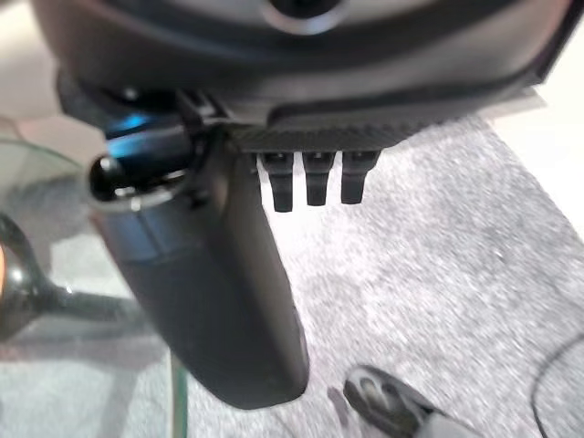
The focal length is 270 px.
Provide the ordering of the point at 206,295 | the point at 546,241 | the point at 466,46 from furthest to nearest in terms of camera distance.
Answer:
the point at 546,241 → the point at 206,295 → the point at 466,46

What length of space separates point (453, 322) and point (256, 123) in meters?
0.448

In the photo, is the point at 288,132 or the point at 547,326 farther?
the point at 547,326

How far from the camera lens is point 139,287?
6.5 cm

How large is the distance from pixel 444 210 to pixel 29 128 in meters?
0.738

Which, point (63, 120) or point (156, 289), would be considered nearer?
point (156, 289)

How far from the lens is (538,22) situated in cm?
4.6

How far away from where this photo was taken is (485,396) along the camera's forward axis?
355mm

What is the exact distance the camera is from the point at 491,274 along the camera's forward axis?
421 millimetres

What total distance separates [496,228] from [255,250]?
0.514 meters

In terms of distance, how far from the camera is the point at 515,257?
425 mm

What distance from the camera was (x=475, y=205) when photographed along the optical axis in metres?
0.477

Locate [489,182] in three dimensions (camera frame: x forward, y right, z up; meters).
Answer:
(0.492, 0.357, 0.082)

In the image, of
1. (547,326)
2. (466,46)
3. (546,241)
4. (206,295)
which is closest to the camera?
(466,46)

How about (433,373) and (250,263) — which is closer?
(250,263)

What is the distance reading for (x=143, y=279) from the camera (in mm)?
62

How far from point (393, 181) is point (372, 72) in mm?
523

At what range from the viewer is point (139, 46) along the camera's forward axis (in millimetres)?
45

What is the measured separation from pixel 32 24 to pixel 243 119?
54.2 cm

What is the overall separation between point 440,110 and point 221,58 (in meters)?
0.045

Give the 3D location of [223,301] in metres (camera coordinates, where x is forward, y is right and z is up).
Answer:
(0.069, -0.017, -0.018)

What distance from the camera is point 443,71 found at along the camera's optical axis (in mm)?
50

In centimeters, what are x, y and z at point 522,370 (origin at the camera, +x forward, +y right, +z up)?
(35.8, 30.5, -18.7)
